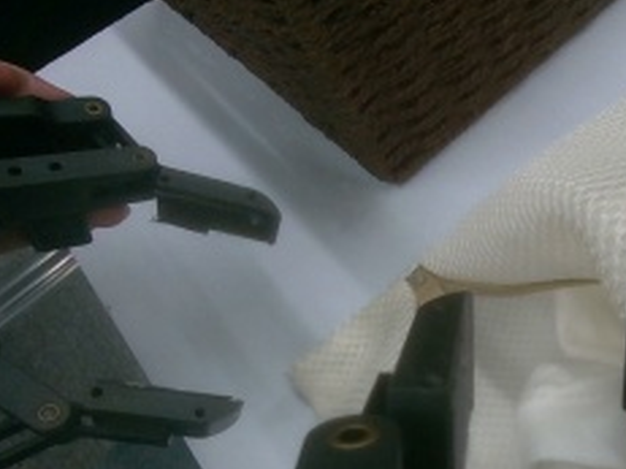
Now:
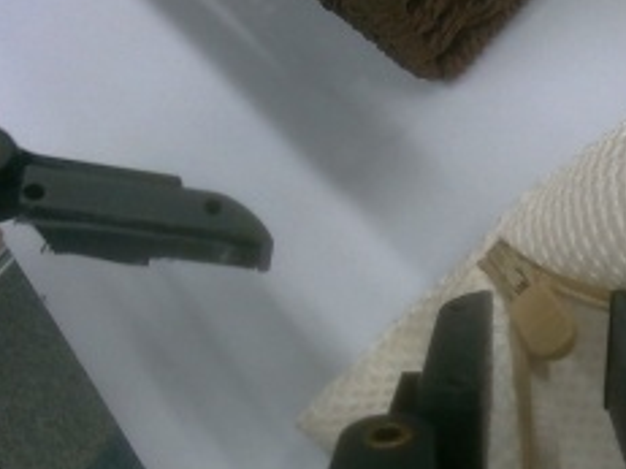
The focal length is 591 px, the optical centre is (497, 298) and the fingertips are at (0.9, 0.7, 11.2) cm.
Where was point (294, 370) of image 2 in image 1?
[279, 340]
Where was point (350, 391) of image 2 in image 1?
[324, 352]
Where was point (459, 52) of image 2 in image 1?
[406, 167]
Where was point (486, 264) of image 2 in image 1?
[411, 280]
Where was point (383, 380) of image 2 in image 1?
[345, 346]
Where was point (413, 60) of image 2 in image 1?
[378, 170]
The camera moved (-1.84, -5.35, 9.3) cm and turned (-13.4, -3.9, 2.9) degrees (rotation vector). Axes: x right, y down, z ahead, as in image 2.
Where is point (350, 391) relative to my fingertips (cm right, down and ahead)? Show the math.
Match in image 1: (324, 352)
Lens distortion: small
Without the rotation = (324, 352) rotated by (13.4, 3.9, -2.9) degrees = (366, 221)
Parallax in y = 221 − 391 = -170 px
Pixels from centre = 221 − 298 = -77 px
Depth = (focal length × move down − pixels from centre × move ahead) ÷ parallax = (591 × (-5.35) − (-77) × 9.3) ÷ (-170) = (-3161.85 − (-716.1)) ÷ (-170) = -2445.75 ÷ (-170) = 14.4 cm
Right of the camera = (x − centre x) × depth ÷ focal length = (350 − 497) × 14.4 ÷ 591 = -3.6 cm
Down from the camera = (y − centre y) × depth ÷ focal length = (391 − 298) × 14.4 ÷ 591 = 2.3 cm
From the fingertips = (right, down, depth) − fingertips = (-3.6, 2.3, 14.4) − (0.9, 0.7, 11.2) = (-4.5, 1.6, 3.2) cm
Is that point where the fingertips would close? no
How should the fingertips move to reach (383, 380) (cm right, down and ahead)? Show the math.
Match in image 1: (345, 346)
Lens distortion: small
Without the rotation = (345, 346) rotated by (13.4, 3.9, -2.9) degrees = (386, 214)
Parallax in y = 214 − 380 = -166 px
Pixels from centre = 214 − 298 = -84 px
Depth = (focal length × move down − pixels from centre × move ahead) ÷ parallax = (591 × (-5.35) − (-84) × 9.3) ÷ (-166) = (-3161.85 − (-781.2)) ÷ (-166) = -2380.65 ÷ (-166) = 14.3 cm
Right of the camera = (x − centre x) × depth ÷ focal length = (383 − 497) × 14.3 ÷ 591 = -2.8 cm
Down from the camera = (y − centre y) × depth ÷ focal length = (380 − 298) × 14.3 ÷ 591 = 2.0 cm
From the fingertips = (right, down, depth) − fingertips = (-2.8, 2.0, 14.3) − (0.9, 0.7, 11.2) = (-3.7, 1.3, 3.1) cm
Is that point where the fingertips would close? no
